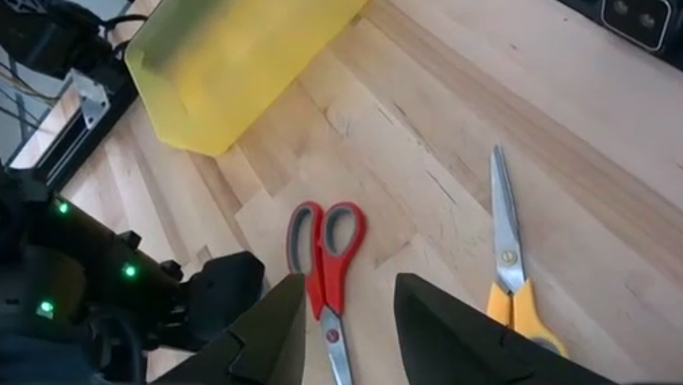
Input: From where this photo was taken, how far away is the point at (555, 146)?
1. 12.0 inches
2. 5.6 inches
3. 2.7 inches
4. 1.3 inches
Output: 1.
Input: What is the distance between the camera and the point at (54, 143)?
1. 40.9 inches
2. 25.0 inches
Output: 2.
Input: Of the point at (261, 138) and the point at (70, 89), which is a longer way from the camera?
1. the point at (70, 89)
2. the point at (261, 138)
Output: 1.
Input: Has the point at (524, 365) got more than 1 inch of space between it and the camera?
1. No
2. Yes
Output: 2.
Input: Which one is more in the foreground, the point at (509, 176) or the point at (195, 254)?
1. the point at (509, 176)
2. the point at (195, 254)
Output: 1.
